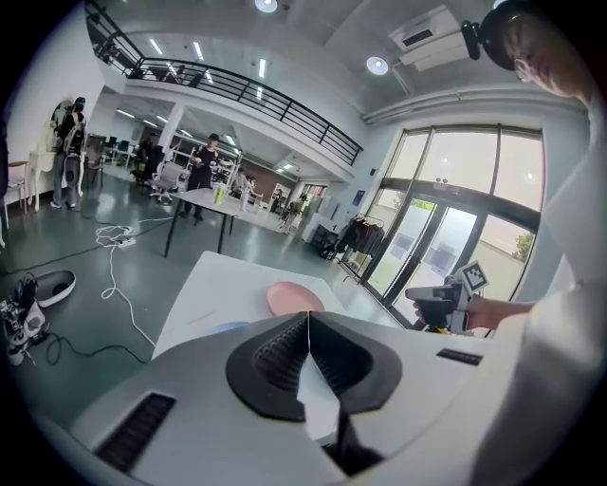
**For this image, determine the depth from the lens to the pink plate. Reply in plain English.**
0.60 meters or so.

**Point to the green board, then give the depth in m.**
I don't see the green board anywhere in the frame.

